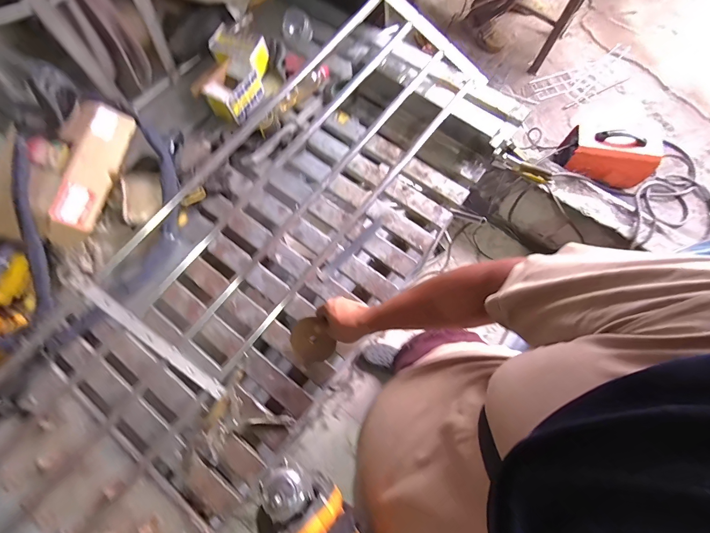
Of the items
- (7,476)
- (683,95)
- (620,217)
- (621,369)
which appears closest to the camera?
(621,369)

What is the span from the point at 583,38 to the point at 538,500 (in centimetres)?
226.1

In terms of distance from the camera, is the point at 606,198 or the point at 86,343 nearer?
the point at 86,343

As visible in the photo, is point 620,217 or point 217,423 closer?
point 217,423

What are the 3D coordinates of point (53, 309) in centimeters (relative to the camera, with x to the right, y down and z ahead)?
(-66.1, 9.5, 72.8)

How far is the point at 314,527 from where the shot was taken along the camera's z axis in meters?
0.341

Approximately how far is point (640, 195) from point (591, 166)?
22.7 cm

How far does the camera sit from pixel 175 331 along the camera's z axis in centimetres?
75.1

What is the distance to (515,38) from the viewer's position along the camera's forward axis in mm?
1655

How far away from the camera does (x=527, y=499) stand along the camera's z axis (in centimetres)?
19.9

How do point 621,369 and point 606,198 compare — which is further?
point 606,198

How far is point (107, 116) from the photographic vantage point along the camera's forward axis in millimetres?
711

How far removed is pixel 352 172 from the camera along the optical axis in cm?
84.8

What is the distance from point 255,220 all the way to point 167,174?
229mm

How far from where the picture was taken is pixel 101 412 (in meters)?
0.712

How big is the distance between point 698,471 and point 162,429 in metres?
0.816

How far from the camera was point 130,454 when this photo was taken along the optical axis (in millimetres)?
668

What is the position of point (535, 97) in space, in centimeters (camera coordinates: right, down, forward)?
(85.5, -79.8, 156.7)

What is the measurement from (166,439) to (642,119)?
2101 millimetres

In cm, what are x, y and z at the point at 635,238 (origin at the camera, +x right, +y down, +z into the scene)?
(102.1, -10.1, 120.8)

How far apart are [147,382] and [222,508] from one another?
303mm

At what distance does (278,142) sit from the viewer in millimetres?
859

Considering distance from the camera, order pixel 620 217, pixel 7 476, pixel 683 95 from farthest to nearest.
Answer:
pixel 683 95
pixel 620 217
pixel 7 476
